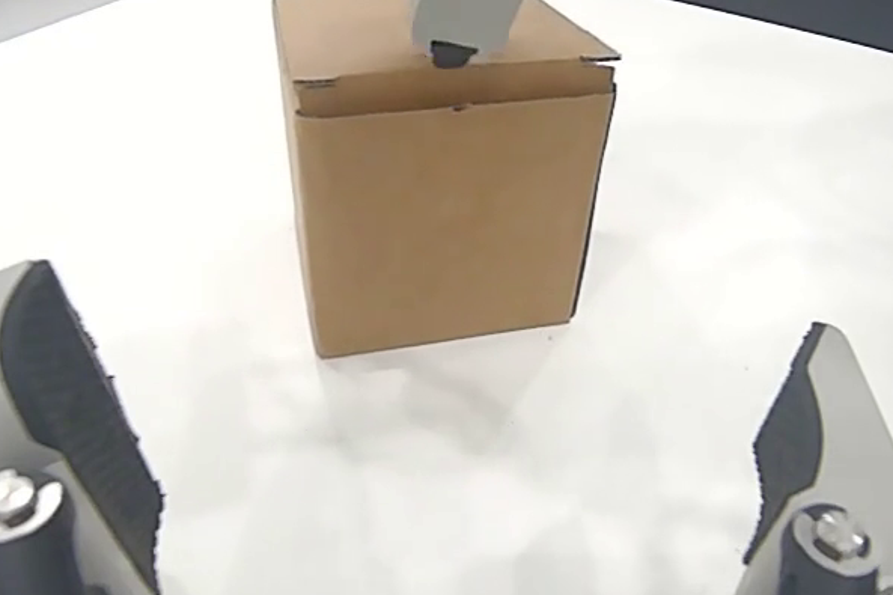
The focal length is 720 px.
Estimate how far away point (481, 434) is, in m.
0.200
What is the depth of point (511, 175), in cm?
19.2
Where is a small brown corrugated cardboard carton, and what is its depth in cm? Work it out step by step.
Position in the image: (443, 195)
Edge pixels: (293, 178), (604, 144)
Apparent size = √((604 - 293)² + (178 - 144)²) = 313 px
Physical size ≈ 8.2 cm
Distance = focal length · physical size / apparent size = 720 · 8.2 / 313 = 18.9 cm
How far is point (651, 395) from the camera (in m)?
0.212
